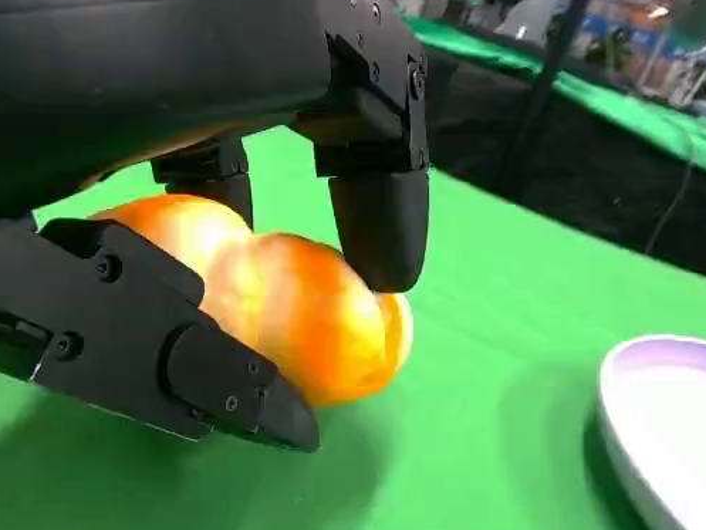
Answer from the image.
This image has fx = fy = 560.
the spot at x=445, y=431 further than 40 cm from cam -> No
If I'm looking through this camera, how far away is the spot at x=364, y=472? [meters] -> 0.184 m from the camera.
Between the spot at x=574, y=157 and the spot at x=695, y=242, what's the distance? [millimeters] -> roughly 214 mm
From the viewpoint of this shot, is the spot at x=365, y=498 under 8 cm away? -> No
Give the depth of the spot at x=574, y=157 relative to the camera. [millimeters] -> Approximately 834 mm.
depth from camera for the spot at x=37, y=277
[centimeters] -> Depth: 7.5 cm.
